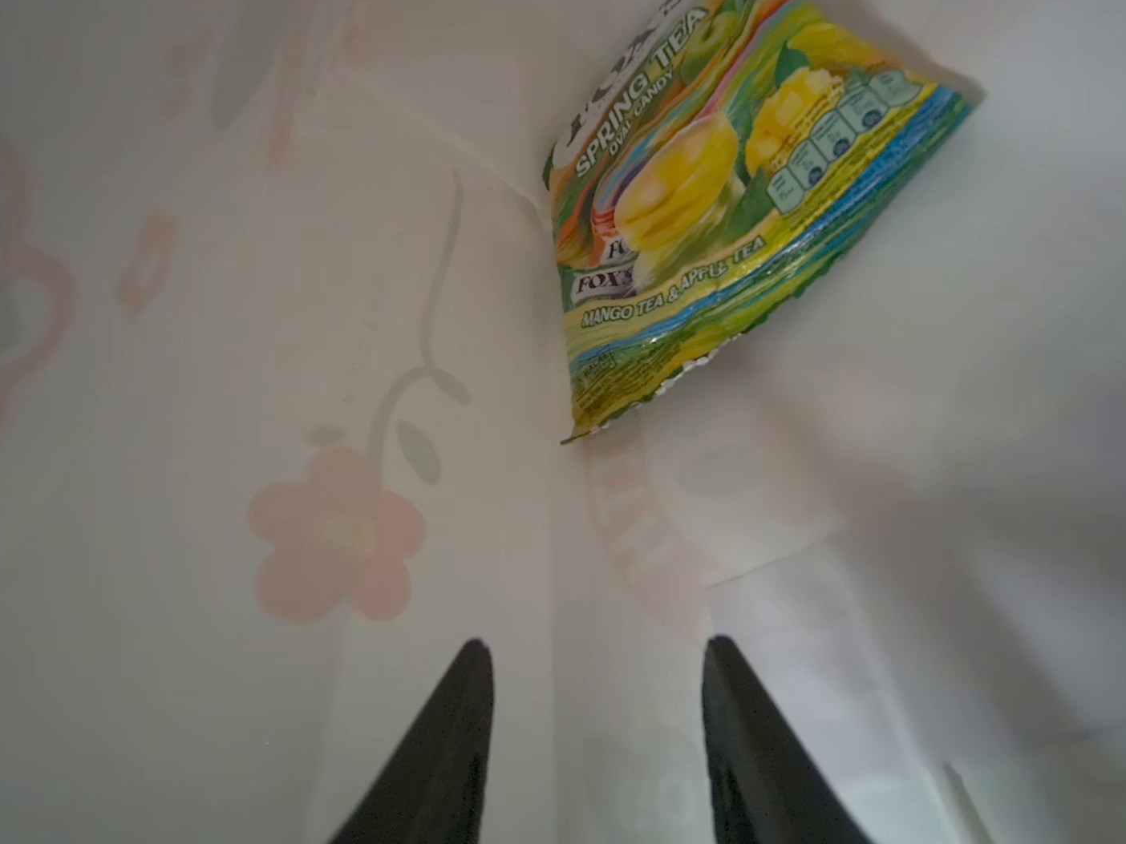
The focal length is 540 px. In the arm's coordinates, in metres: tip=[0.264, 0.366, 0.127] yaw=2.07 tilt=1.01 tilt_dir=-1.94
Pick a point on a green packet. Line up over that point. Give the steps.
Green packet: at (750, 134)
Spot straight below the gripper: (744, 620)
Offset right in the image ≈ 0.005 m
Offset up in the image ≈ 0.127 m
Image right, in the arm's axes = (cos(yaw), sin(yaw)) = (cos(2.07), sin(2.07)) = (-0.479, 0.878)
Image up, in the arm's axes = (-sin(yaw), cos(yaw)) = (-0.878, -0.479)
Move = offset right × image right + offset up × image up = 0.005 × (-0.479, 0.878) + 0.127 × (-0.878, -0.479) = (-0.114, -0.056) m
Target = tip + move = (0.264, 0.366) + (-0.114, -0.056) = (0.150, 0.310) m
Length of the move = √((-0.114)² + (-0.056)²) = 0.127 m
Lined up before moving (within 0.02 m)? 0.127 ≥ 0.02, so no
